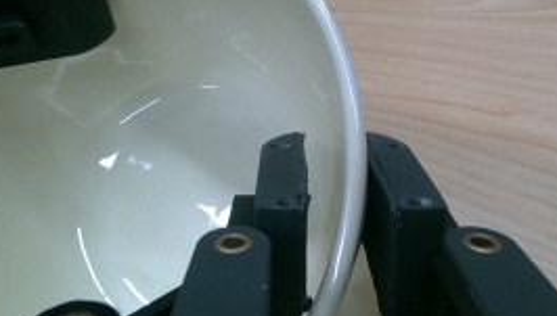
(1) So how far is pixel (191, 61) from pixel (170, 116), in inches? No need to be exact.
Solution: Approximately 1 inch
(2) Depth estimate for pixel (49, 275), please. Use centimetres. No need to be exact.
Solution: Approximately 18 centimetres
